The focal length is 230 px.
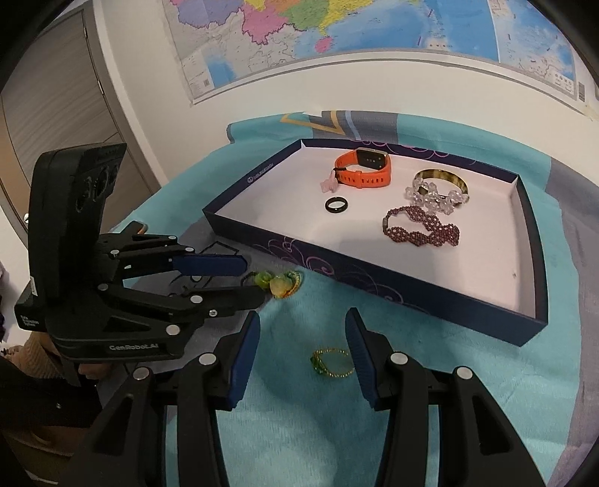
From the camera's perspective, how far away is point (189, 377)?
2.51 inches

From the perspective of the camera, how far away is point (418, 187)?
0.626ft

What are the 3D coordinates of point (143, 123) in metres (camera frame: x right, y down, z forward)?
(-0.856, -0.744, 0.867)

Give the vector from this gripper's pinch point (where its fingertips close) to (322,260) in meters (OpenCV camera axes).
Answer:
(0.013, -0.036, 0.022)

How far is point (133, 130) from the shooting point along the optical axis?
0.901 meters

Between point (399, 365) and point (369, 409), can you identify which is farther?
point (369, 409)

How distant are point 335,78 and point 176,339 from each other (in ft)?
1.384

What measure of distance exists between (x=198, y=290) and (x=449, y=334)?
0.507ft

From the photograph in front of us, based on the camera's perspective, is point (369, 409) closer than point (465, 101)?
Yes

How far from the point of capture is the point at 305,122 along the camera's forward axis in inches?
15.15

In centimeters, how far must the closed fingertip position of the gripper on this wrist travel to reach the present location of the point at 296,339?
1.8

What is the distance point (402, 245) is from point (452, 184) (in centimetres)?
12.3

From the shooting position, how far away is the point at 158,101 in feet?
2.139

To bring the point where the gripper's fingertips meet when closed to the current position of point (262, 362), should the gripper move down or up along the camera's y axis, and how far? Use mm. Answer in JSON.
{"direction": "down", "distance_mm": 29}

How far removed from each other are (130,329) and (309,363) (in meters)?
0.102

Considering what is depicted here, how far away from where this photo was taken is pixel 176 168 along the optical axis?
988mm

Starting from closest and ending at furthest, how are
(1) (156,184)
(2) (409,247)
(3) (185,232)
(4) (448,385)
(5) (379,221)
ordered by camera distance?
(4) (448,385) < (2) (409,247) < (5) (379,221) < (3) (185,232) < (1) (156,184)

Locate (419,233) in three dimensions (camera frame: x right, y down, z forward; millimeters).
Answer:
(97, -21, 168)

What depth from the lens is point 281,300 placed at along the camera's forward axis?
0.163m

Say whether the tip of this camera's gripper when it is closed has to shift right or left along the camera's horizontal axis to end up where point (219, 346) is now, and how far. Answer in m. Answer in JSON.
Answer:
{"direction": "left", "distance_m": 0.035}

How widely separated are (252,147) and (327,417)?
1.568ft

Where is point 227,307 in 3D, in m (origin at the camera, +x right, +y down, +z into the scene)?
(-0.044, 0.029, 0.131)

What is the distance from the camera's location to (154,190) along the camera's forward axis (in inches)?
46.01

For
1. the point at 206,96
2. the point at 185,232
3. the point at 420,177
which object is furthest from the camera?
the point at 206,96

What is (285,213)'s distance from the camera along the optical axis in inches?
9.03

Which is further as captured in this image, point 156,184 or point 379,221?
point 156,184

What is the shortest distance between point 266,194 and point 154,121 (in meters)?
1.023
